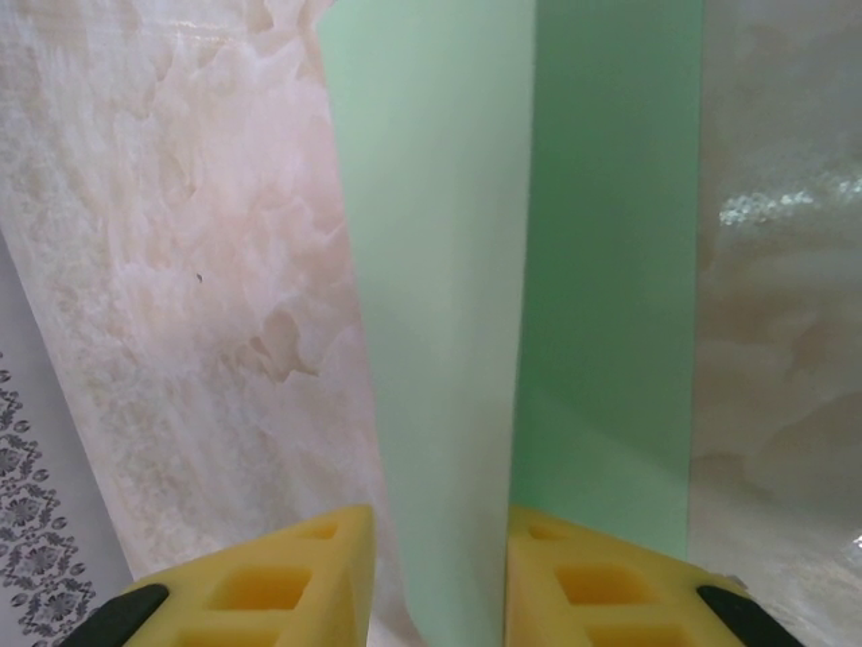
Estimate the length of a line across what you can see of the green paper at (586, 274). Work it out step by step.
True size: about 3.3 cm
Edges: (526, 272), (694, 278)
Size in pixels = sqrt((694 - 526)^2 + (278 - 272)^2) = 168 px
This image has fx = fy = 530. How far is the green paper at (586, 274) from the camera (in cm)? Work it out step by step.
Depth = focal length * true size / size in pixels = 530 * 3.3 / 168 = 10.4 cm
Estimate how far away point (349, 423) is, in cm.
18.2
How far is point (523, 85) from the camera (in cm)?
10.2
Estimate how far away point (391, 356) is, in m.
0.156
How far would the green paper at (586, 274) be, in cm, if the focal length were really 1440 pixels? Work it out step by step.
Depth = focal length * true size / size in pixels = 1440 * 3.3 / 168 = 28.3 cm
